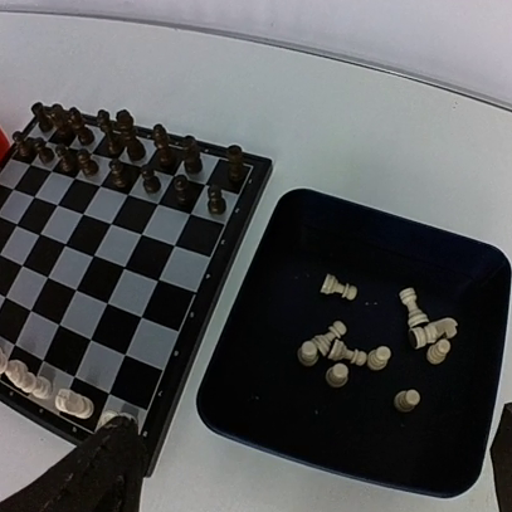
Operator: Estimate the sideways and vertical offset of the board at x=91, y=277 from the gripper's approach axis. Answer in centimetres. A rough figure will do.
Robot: left by 18, down by 9
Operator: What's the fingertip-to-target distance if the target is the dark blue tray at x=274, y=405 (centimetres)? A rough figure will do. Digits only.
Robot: 21
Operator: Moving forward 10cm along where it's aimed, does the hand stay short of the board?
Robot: Yep.
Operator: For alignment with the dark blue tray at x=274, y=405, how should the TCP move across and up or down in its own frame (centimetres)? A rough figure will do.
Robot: left by 3, down by 16
